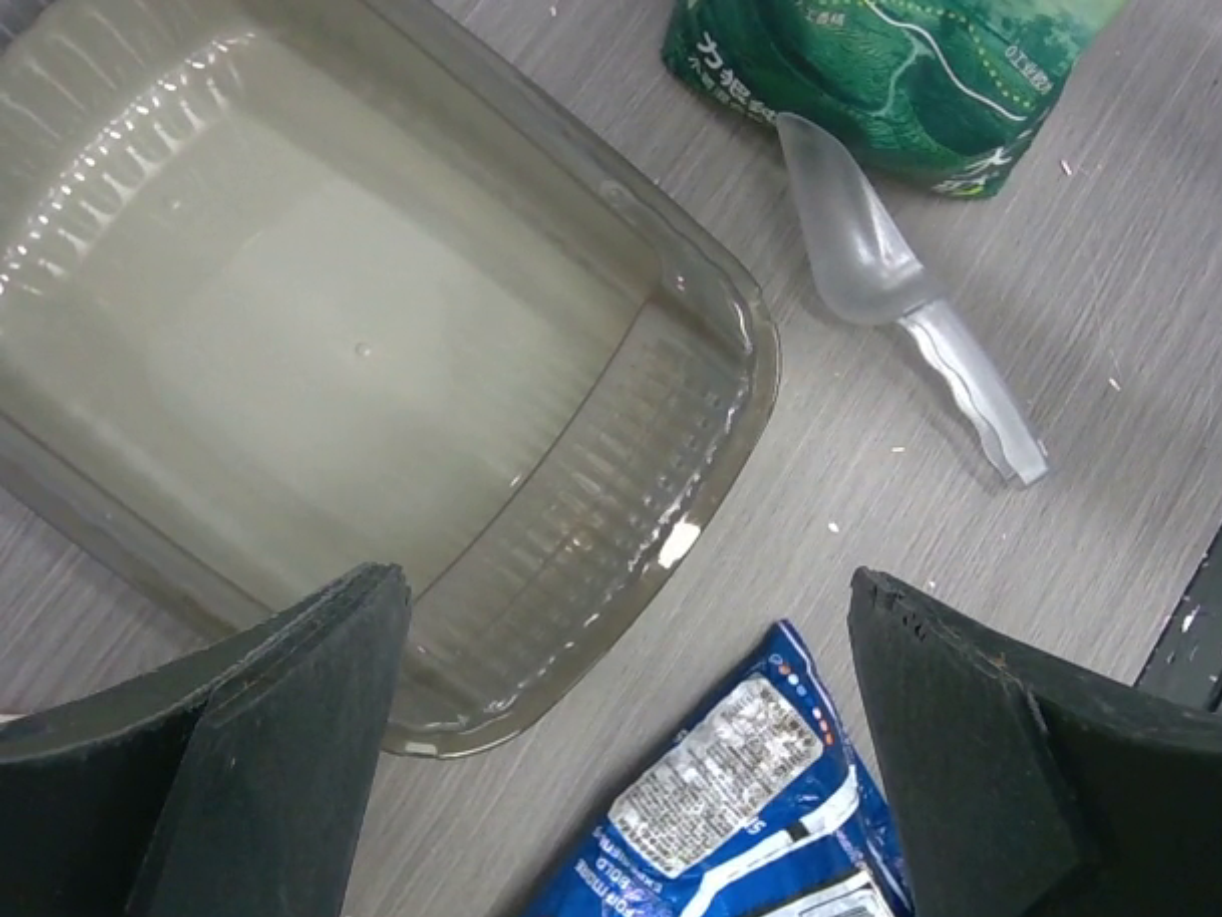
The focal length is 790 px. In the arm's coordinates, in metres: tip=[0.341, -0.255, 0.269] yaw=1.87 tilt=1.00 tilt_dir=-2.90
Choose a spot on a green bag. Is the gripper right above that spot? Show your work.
Green bag: at (938, 91)
Where the gripper would land: (588, 581)
Offset right in the image ≈ 0.145 m
Offset up in the image ≈ 0.208 m
Image right, in the arm's axes = (cos(yaw), sin(yaw)) = (cos(1.87), sin(1.87)) = (-0.295, 0.956)
Image up, in the arm's axes = (-sin(yaw), cos(yaw)) = (-0.956, -0.295)
Move = offset right * image right + offset up * image up = 0.145 * (-0.295, 0.956) + 0.208 * (-0.956, -0.295) = (-0.242, 0.077) m
Target = tip + move = (0.341, -0.255) + (-0.242, 0.077) = (0.099, -0.178) m
Distance to move = sqrt((-0.242)^2 + 0.077^2) = 0.254 m
Lined up (within 0.02 m)? 0.254 >= 0.02, so no
